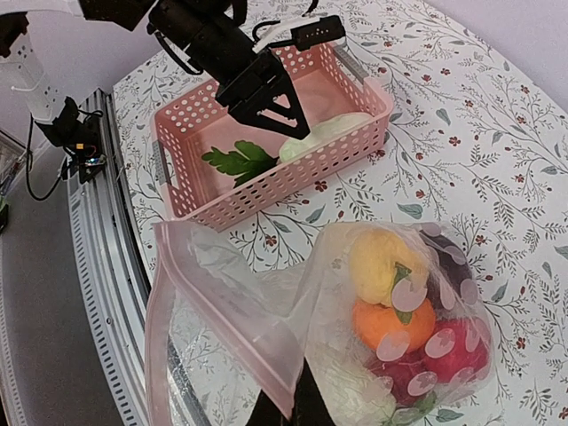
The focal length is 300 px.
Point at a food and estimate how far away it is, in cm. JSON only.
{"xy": [330, 129], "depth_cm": 35.6}
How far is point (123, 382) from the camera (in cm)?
35.6
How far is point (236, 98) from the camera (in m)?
0.27
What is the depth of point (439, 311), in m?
0.22
